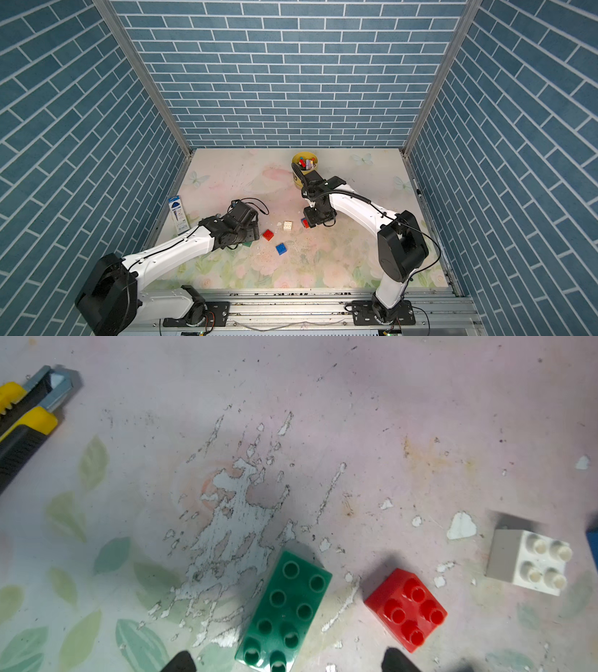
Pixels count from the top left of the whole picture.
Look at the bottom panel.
* **range the red brick at pixel (405, 609) to the white brick at pixel (527, 562):** 80 mm.
* **the long green lego brick at pixel (283, 615)_width:** 31 mm.
